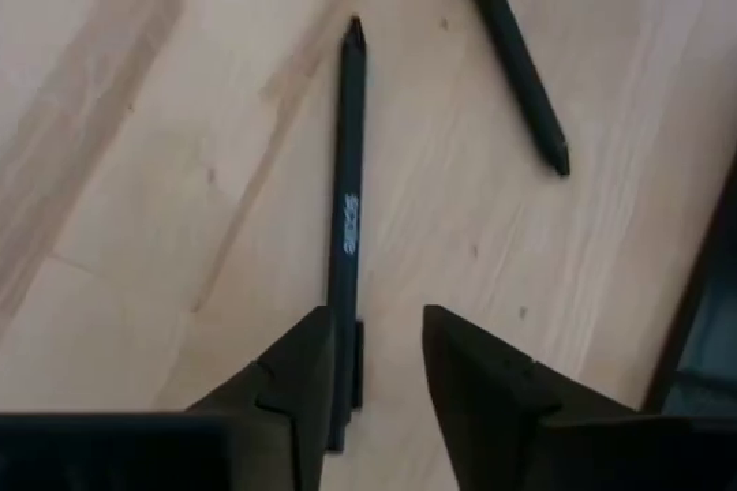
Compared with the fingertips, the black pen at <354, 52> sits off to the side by 0.004 m to the left.
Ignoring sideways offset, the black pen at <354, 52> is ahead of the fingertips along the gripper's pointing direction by 0.071 m.
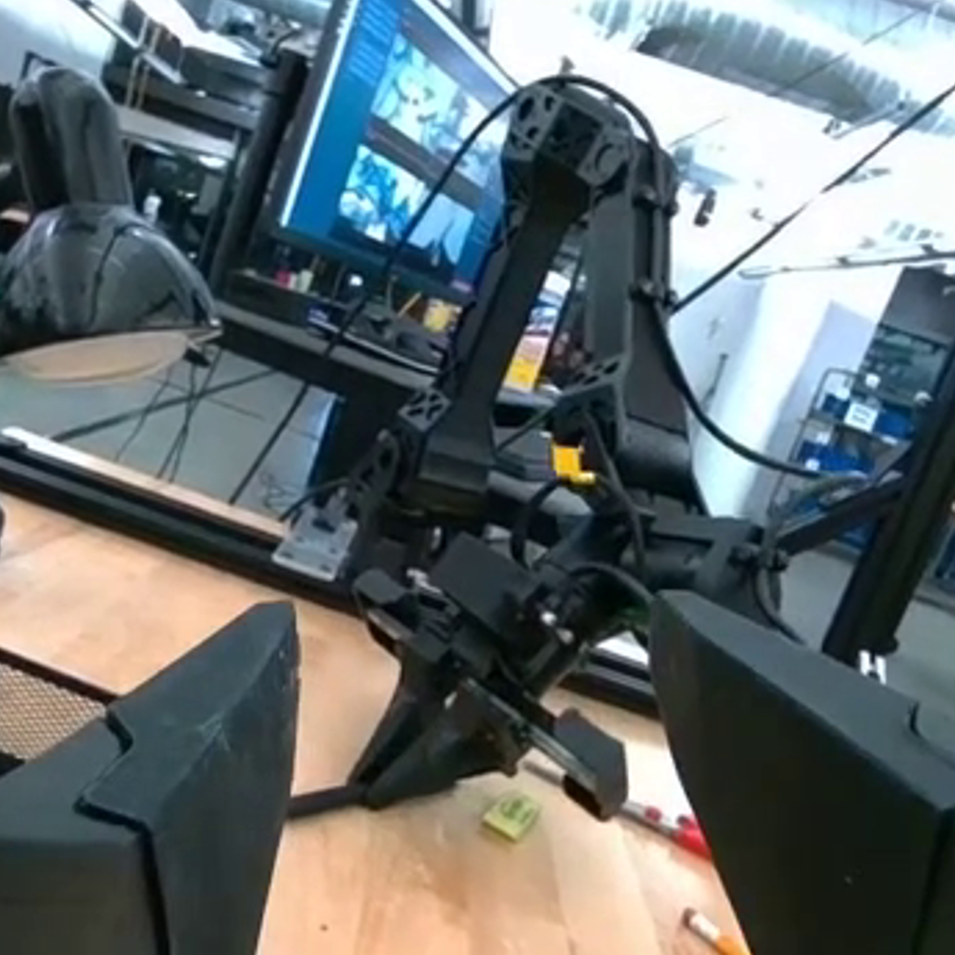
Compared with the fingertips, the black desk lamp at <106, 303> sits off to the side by 0.155 m to the left.
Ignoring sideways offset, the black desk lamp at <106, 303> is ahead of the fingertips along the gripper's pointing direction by 0.363 m.
